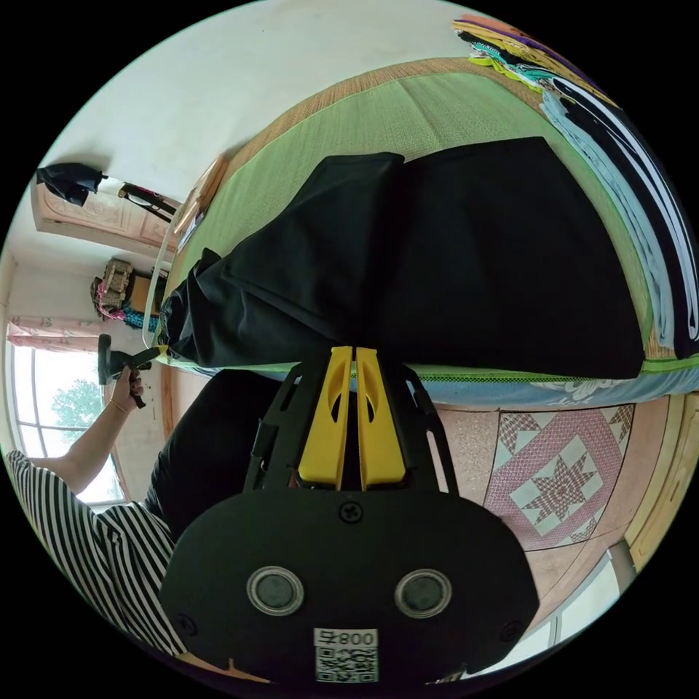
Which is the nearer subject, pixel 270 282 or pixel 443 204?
pixel 443 204

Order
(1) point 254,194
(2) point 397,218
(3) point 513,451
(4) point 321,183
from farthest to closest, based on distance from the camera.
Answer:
(3) point 513,451 > (1) point 254,194 > (4) point 321,183 > (2) point 397,218

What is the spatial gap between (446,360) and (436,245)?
0.146 metres

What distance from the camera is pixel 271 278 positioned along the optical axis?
306mm

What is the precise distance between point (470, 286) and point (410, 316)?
0.268 ft

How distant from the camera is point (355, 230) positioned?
0.258 m

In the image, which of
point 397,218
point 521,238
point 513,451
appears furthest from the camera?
point 513,451

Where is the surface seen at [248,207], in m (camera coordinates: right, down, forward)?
(-0.351, -0.489, 0.523)

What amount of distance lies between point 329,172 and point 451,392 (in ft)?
1.607

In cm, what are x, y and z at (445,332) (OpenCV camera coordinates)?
(10.7, -2.7, 22.7)

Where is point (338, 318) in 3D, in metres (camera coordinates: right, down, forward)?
(-0.021, -0.049, 0.269)

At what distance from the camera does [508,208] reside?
6.72 inches

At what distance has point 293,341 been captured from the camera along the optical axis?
29.8cm

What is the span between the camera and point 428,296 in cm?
23.5

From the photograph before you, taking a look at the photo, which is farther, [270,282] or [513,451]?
[513,451]

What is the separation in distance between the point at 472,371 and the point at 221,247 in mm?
806

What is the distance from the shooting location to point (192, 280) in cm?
44.9

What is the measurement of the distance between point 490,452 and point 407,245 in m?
1.019

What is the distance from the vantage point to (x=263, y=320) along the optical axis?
316 millimetres

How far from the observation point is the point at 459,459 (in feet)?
2.861

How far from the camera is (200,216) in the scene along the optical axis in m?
0.801

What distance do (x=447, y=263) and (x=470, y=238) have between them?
4.6 cm

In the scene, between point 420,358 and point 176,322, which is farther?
point 176,322
